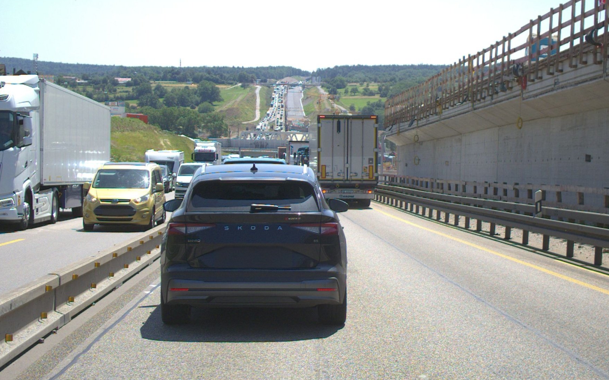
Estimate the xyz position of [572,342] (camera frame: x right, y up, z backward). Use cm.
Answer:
(242, -137, -1079)

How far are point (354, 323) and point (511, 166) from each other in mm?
38787

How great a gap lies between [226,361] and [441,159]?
2462 inches

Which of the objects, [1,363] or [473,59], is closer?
[1,363]

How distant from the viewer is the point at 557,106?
3823 centimetres

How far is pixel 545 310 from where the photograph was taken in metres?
13.5

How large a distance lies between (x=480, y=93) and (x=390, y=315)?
37.4 meters

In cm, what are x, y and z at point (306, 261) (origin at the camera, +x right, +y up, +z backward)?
(2, -64, -1072)

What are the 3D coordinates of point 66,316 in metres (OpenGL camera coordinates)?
(-2.31, -1.23, -11.57)

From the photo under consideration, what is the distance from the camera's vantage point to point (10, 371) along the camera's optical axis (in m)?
9.03

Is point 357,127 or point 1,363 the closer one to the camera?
point 1,363

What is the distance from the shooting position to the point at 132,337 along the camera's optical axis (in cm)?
1093

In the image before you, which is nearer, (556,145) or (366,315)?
(366,315)

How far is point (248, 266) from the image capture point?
1064 centimetres

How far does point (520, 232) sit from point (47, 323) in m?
19.5

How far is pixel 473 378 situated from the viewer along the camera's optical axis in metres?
8.89

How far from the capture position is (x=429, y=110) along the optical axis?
6683 cm

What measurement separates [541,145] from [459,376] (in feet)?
116

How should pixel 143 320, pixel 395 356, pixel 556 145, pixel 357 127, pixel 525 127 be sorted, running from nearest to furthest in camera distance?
1. pixel 395 356
2. pixel 143 320
3. pixel 556 145
4. pixel 525 127
5. pixel 357 127

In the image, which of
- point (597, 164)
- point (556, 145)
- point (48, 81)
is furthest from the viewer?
point (556, 145)

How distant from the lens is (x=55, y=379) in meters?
8.75

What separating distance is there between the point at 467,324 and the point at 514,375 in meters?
3.09

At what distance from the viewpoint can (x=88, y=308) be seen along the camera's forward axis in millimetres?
12649
